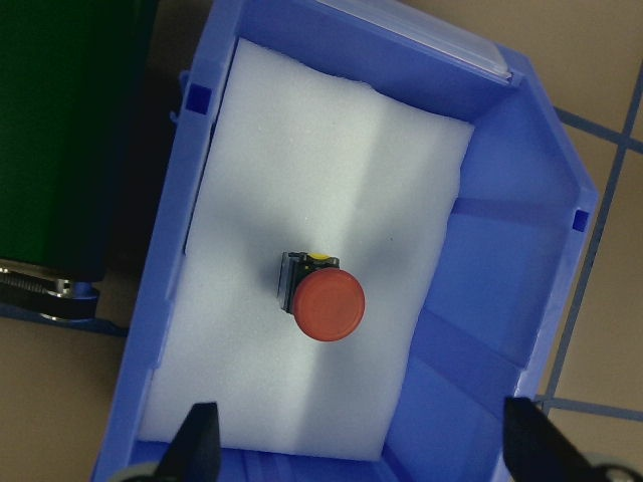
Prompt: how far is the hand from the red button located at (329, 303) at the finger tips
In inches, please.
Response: 3.3 inches

